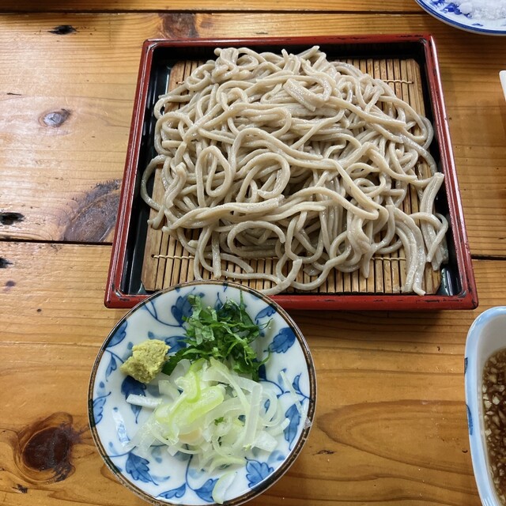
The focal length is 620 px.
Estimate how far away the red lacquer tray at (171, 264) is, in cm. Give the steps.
Edges: (123, 175), (458, 178)
Real size ≈ 24.9 cm
Apparent size = √((458 − 123)² + (178 − 175)²) = 335 px
Distance = focal length × real size ÷ apparent size = 620 × 24.9 ÷ 335 = 46.1 cm
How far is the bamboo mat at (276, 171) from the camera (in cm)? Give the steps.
Edges: (141, 180), (443, 180)
Real size ≈ 21.7 cm
Apparent size = 443 − 141 = 302 px
Distance = focal length × real size ÷ apparent size = 620 × 21.7 ÷ 302 = 44.5 cm
